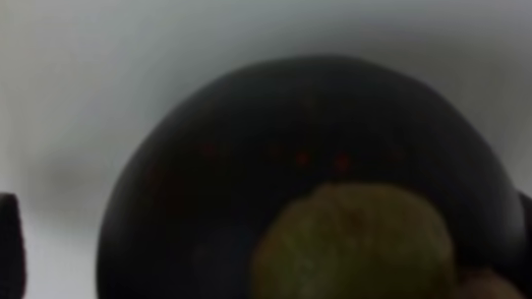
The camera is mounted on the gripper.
[request] I'm teleoperating. How do I nudge the gripper in its own frame to get to the dark fruit at (312, 134)?
A: right: 0.9 centimetres, down: 2.9 centimetres and back: 2.0 centimetres
B: right: 0.9 centimetres, up: 2.9 centimetres and back: 2.0 centimetres
[reply] B
